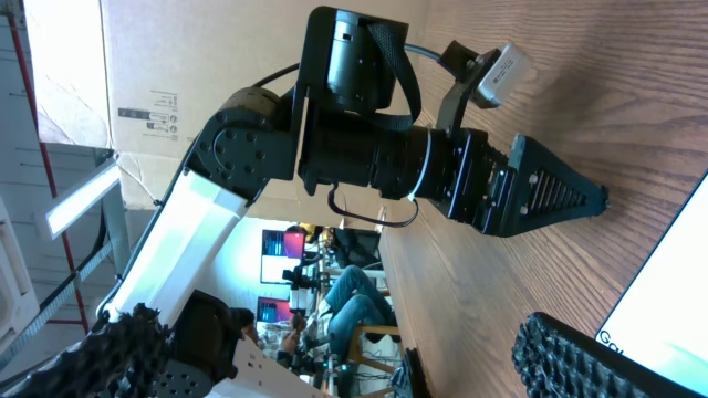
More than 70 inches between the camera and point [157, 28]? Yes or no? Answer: no
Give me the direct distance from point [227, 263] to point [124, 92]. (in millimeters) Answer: About 3014 millimeters apart.
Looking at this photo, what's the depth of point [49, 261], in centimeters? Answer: That's 331.3 centimeters.
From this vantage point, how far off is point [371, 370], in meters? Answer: Around 2.404 meters.
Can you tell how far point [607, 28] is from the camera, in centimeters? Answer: Depth: 27.7 centimeters.
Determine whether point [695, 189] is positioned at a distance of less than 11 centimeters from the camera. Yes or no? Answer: no
